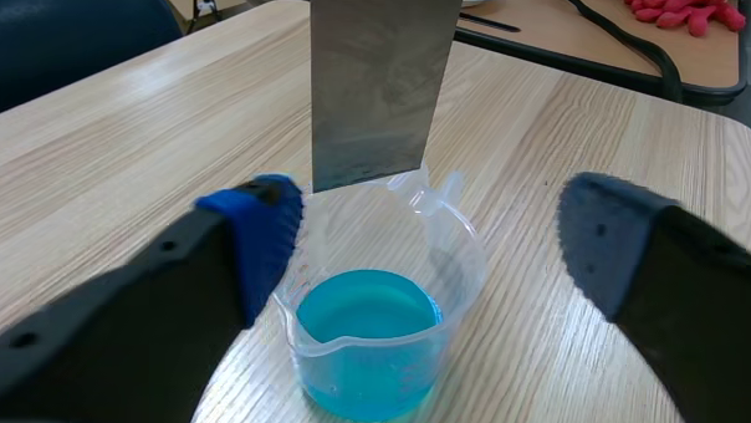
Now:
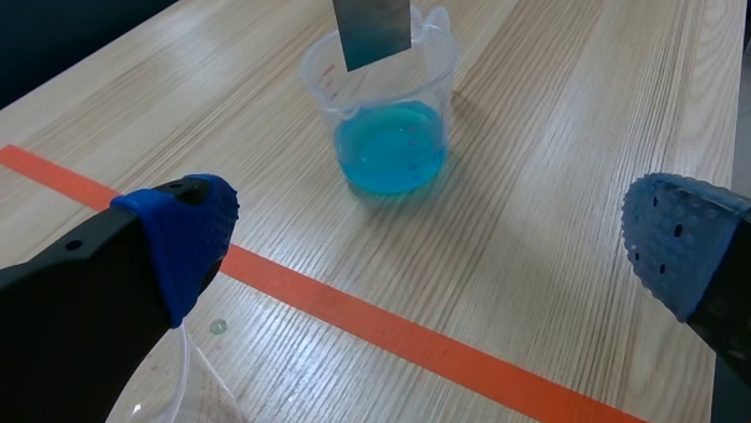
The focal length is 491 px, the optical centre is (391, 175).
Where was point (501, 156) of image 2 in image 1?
[508, 369]
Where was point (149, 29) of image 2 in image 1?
[83, 92]
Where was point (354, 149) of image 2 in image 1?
[323, 372]
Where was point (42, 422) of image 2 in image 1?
on the gripper
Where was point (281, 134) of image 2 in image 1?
hidden
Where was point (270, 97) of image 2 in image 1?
hidden
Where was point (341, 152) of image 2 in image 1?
[302, 366]
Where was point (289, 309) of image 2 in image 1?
out of view
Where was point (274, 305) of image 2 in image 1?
out of view
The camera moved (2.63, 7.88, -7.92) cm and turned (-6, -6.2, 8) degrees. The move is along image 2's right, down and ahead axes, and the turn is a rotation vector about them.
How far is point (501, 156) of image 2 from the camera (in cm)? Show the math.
Same point in image 1: (508, 369)
Lens distortion: small
Without the rotation = (508, 369) rotated by (6, 6.2, -8) degrees = (583, 296)
Disparity in y = 296 - 156 = 140 px
Pixels from centre = 296 - 175 = 121 px
Depth = (focal length × move down - pixels from centre × move ahead) / disparity = (491 × 7.88 - 121 × (-7.92)) / 140 = (3869.08 - (-958.32)) / 140 = 4827.4 / 140 = 34.5 cm
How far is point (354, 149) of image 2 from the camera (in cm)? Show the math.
Same point in image 1: (323, 372)
Lens distortion: small
Without the rotation = (323, 372) rotated by (6, 6.2, -8) degrees = (401, 317)
Disparity in y = 317 - 149 = 168 px
Pixels from centre = 317 - 175 = 142 px
Depth = (focal length × move down - pixels from centre × move ahead) / disparity = (491 × 7.88 - 142 × (-7.92)) / 168 = (3869.08 - (-1124.64)) / 168 = 4993.72 / 168 = 29.7 cm
